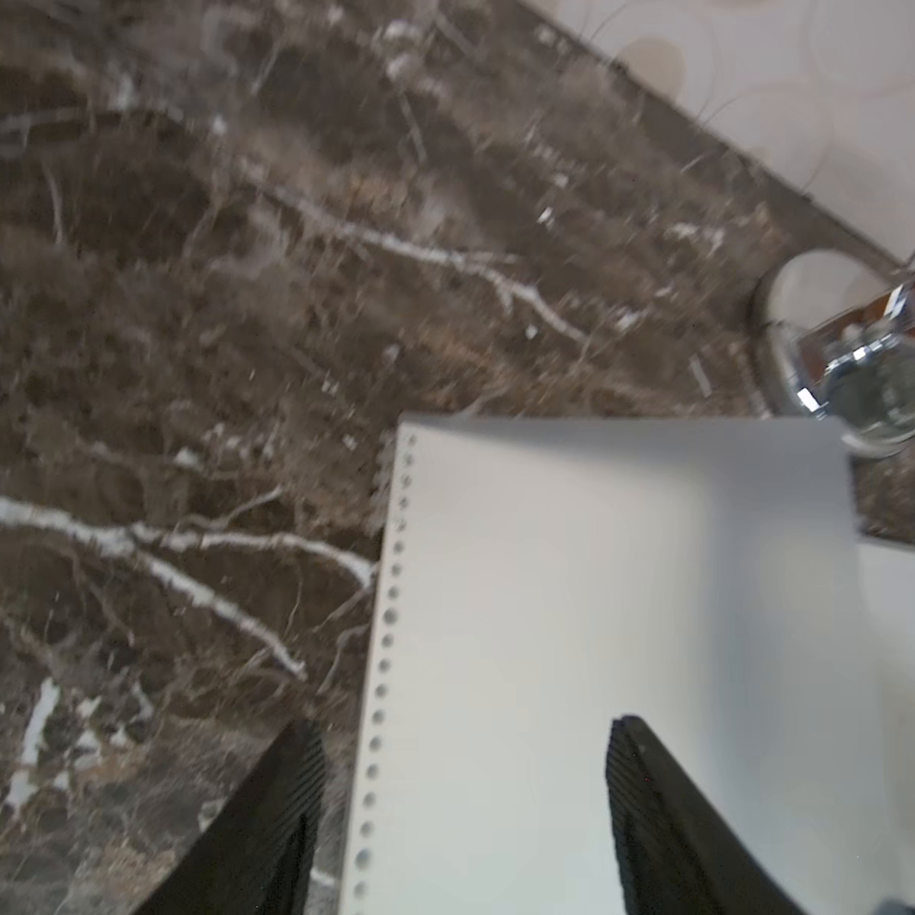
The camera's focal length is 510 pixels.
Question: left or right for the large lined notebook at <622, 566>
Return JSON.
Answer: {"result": "right"}

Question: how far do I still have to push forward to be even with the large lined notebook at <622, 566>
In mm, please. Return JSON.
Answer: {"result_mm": 157}

